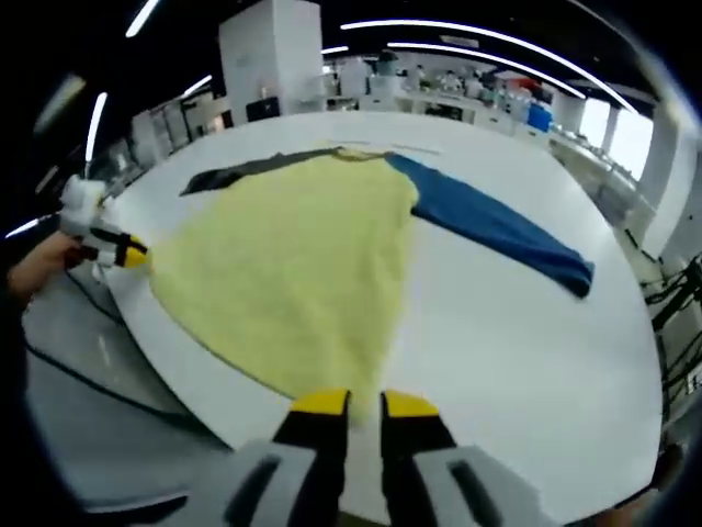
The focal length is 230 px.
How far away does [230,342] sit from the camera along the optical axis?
0.171 m

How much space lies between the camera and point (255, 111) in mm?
1923

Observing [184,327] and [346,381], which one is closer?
[346,381]

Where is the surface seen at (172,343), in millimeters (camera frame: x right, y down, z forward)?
(-190, 62, 172)

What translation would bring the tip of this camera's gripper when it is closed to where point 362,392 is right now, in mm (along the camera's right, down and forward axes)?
(-10, 18, 15)

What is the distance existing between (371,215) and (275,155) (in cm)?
38.9

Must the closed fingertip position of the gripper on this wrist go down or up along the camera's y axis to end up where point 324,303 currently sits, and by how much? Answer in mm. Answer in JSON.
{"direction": "up", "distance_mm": 38}

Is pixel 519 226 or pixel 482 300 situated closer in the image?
pixel 482 300

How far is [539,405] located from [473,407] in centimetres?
5.8

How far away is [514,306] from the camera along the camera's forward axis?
0.168m

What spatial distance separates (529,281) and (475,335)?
9.0cm

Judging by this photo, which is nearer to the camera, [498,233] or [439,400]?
[439,400]

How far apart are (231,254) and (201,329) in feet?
0.315

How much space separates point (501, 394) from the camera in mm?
127

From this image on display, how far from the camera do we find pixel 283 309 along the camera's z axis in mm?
188

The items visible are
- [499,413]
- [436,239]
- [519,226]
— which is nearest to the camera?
[499,413]

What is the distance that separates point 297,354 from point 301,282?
6.7 centimetres

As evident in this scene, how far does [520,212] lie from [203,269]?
0.442m

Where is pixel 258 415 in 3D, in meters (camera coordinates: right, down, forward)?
(-0.073, 0.096, 0.134)

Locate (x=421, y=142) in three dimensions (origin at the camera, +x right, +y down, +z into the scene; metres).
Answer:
(0.155, -0.353, 0.493)

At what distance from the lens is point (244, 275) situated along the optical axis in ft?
0.706

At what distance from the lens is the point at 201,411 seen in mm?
133

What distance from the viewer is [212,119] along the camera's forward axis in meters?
3.051

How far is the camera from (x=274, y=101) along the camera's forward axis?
6.278 feet

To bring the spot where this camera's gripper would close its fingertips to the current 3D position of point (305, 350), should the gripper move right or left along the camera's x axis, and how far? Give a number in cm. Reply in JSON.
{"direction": "left", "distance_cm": 5.2}

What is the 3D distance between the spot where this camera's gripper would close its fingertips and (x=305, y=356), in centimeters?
6.1

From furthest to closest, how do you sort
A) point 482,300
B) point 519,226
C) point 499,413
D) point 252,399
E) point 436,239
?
point 519,226 → point 436,239 → point 482,300 → point 252,399 → point 499,413
